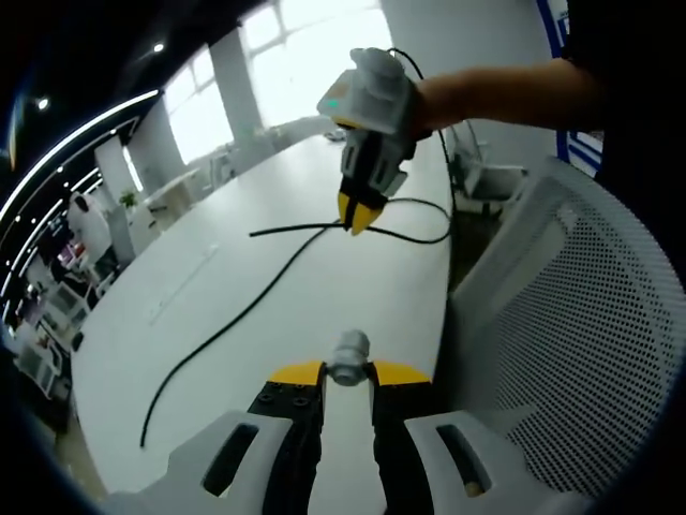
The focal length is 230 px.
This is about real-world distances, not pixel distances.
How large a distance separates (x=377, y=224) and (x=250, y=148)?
1.39 m

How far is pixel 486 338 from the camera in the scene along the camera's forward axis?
0.20 metres

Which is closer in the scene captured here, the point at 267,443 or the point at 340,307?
the point at 267,443

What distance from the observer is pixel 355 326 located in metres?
0.30

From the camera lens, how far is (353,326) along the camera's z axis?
304 mm

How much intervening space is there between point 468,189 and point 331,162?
781 millimetres

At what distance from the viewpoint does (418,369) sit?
23.7cm

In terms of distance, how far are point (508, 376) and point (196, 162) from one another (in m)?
4.37

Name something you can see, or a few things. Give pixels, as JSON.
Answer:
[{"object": "cable gland", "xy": [351, 351]}]

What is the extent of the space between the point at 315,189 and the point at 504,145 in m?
1.80

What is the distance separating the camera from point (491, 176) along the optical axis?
978 mm

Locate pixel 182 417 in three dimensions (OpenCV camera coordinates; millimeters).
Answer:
(-245, 236, 208)

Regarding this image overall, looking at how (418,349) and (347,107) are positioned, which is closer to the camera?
(347,107)

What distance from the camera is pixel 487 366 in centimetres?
18.1

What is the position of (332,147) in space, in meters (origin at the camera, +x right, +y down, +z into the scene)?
(-0.081, -0.660, 1.220)

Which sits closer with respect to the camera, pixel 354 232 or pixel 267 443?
pixel 267 443

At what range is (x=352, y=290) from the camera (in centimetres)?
35.7

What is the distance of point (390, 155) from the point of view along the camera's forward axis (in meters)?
0.20
